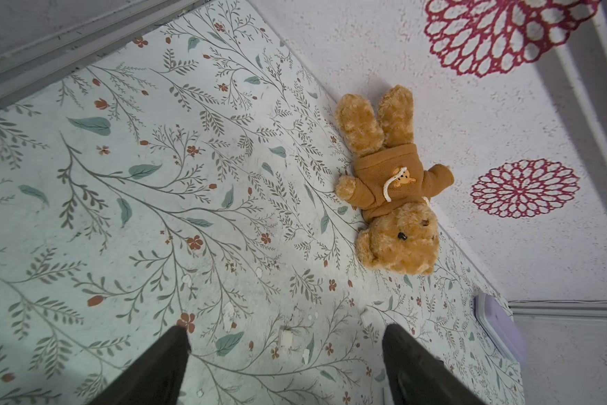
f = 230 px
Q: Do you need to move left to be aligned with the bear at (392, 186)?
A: No
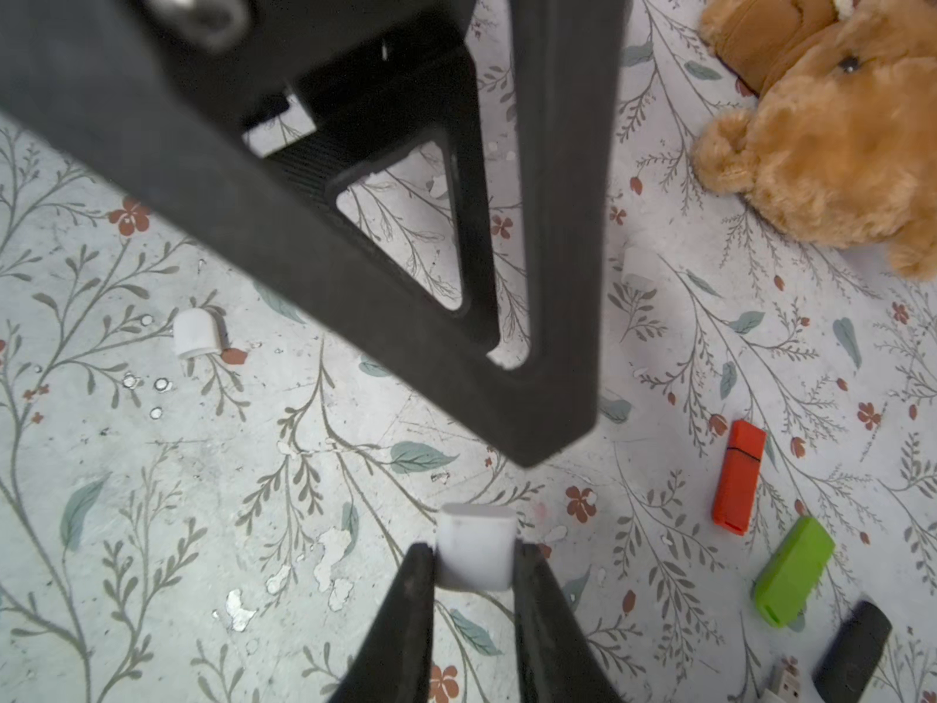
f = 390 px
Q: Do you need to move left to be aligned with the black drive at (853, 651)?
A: No
